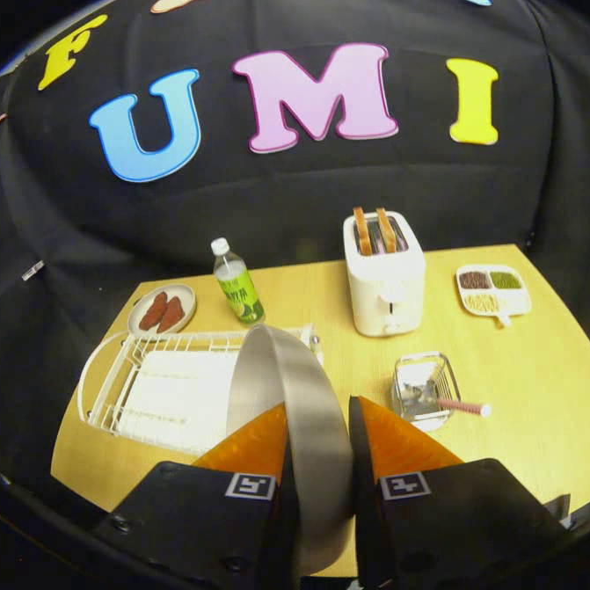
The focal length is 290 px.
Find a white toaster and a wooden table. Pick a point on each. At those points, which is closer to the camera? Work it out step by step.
White toaster: at (384, 278), depth: about 39.8 cm
Wooden table: at (544, 370), depth: about 35.8 cm
Comparison: 35.8 < 39.8
Answer: wooden table
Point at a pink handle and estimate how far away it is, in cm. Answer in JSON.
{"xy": [463, 407], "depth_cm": 26.6}
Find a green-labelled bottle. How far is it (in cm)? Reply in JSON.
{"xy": [237, 282], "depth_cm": 47.5}
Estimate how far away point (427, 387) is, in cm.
37.2
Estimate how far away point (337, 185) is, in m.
0.664
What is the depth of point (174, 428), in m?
0.354
